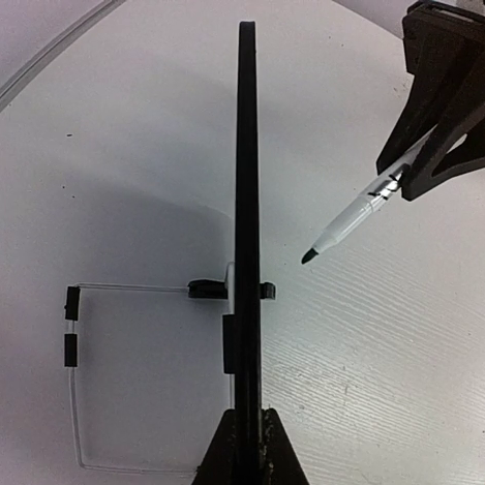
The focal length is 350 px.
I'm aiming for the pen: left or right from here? right
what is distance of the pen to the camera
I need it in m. approximately 0.140m
